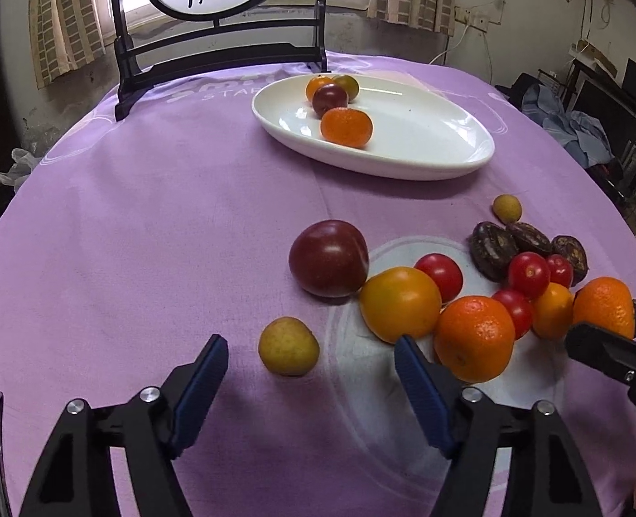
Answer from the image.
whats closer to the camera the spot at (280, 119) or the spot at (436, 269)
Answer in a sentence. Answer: Measured from the camera, the closer of the spot at (280, 119) and the spot at (436, 269) is the spot at (436, 269).
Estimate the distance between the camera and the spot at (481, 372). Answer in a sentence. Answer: The range from the camera to the spot at (481, 372) is 3.9 inches.
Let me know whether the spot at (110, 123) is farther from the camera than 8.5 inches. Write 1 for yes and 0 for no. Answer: 1
